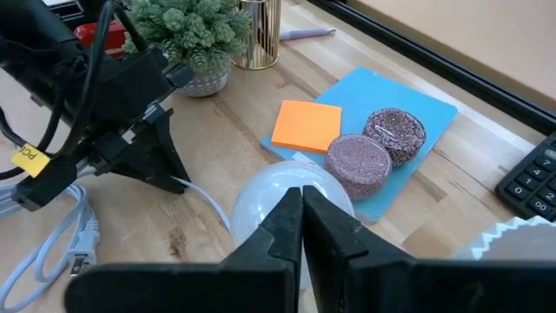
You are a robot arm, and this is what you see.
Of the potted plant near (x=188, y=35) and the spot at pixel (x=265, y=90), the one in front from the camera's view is the potted plant near (x=188, y=35).
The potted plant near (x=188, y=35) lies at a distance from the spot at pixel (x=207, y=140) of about 116 millimetres.
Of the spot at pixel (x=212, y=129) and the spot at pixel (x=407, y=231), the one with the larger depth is the spot at pixel (x=212, y=129).
